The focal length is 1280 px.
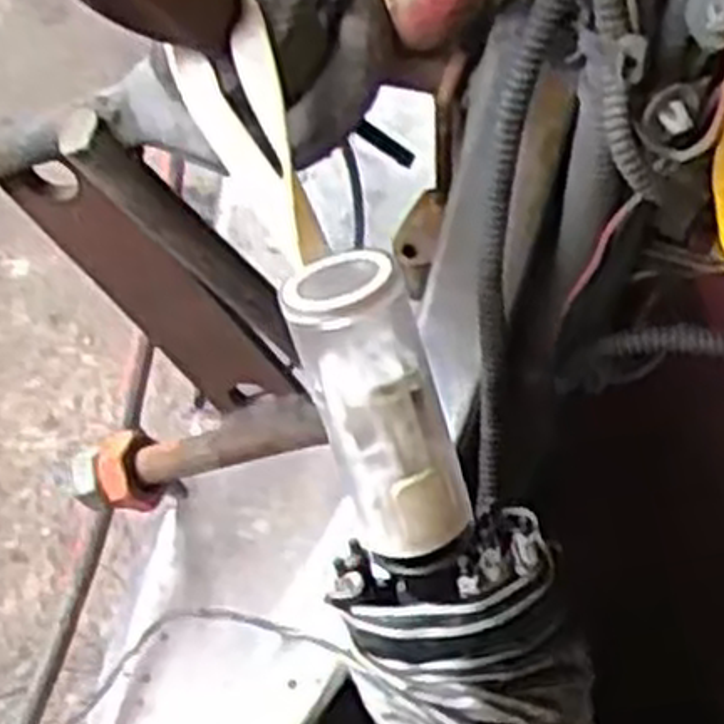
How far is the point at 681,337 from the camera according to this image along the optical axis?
1.280 ft

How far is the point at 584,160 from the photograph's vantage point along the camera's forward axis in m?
0.337

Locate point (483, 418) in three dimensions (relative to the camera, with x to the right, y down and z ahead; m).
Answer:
(0.037, 0.017, 0.390)

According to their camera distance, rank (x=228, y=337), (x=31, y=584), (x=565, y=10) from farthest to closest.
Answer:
(x=31, y=584) > (x=228, y=337) > (x=565, y=10)

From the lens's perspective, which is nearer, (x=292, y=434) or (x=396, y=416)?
(x=396, y=416)

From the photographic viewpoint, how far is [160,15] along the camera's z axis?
0.977 ft

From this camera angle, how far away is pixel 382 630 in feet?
1.180

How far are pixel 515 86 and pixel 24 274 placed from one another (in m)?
1.361

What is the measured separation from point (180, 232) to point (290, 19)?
0.300ft

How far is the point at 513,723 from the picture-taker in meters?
0.363

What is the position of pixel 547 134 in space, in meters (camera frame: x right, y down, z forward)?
(0.050, -0.061, 0.344)

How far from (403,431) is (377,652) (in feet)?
0.245

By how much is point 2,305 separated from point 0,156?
1.222 meters

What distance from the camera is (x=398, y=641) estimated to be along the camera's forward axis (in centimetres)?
35.8

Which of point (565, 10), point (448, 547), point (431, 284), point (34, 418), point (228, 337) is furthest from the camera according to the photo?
point (34, 418)

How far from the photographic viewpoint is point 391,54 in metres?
0.346

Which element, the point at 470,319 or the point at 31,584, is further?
the point at 31,584

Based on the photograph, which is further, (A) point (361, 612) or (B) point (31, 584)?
(B) point (31, 584)

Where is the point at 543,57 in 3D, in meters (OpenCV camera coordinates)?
(0.046, -0.077, 0.323)

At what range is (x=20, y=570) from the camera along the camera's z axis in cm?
132.1

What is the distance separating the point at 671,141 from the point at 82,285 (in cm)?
133.2

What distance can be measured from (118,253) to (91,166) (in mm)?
74

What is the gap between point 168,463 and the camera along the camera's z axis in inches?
20.26
